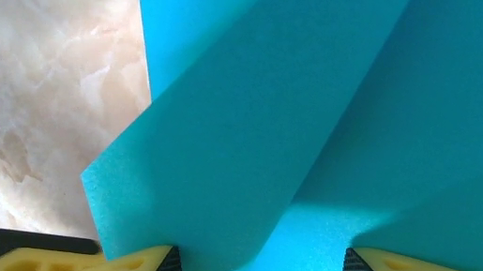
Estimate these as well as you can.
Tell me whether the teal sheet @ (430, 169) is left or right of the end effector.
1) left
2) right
2) right
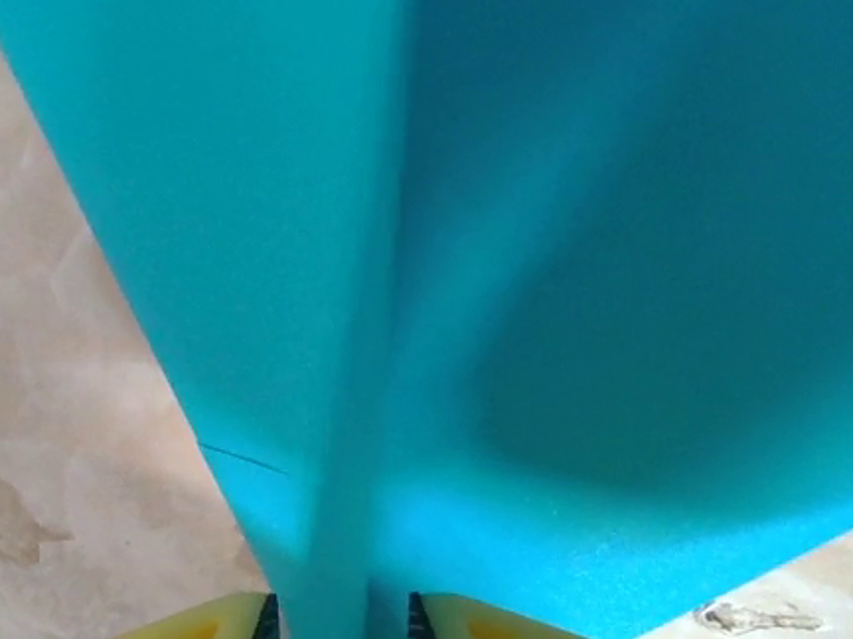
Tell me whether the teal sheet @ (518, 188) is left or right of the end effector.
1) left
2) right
2) right
